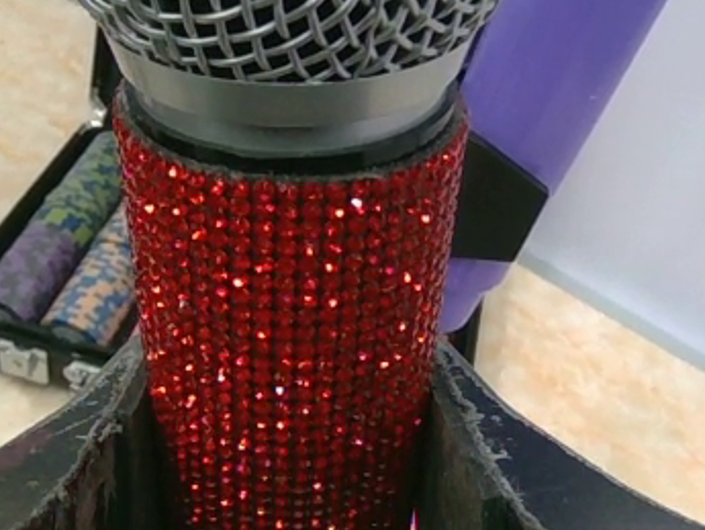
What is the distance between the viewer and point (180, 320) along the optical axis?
9.7 cm

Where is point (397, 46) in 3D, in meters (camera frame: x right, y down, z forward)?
(0.004, -0.019, 0.077)

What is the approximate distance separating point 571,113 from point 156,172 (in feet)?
0.437

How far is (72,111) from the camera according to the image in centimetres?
68.8

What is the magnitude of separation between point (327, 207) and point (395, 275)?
0.042 feet

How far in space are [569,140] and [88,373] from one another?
335 mm

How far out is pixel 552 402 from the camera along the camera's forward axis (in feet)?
1.831

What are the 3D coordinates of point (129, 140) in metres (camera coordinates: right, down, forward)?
(-0.023, -0.013, 0.089)

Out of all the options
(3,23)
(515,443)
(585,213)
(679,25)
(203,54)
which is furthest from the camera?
(3,23)

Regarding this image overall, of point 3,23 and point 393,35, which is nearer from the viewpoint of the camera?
point 393,35

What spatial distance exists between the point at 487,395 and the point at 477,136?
0.100 metres

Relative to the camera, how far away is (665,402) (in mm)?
576

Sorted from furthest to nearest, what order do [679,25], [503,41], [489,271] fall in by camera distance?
1. [679,25]
2. [489,271]
3. [503,41]

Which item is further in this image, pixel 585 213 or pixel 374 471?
pixel 585 213

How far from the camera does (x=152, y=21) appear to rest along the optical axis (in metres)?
0.074

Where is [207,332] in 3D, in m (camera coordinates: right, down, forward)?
(-0.016, 0.007, 0.096)

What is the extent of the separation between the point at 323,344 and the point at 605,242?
58.0 cm

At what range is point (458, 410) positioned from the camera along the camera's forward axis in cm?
10.8

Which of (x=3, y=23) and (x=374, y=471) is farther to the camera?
(x=3, y=23)

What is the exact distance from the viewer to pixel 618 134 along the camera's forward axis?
0.599 meters

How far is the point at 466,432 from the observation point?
10.1 centimetres

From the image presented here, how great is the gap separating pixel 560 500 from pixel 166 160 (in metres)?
0.049

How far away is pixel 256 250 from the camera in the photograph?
0.088 m
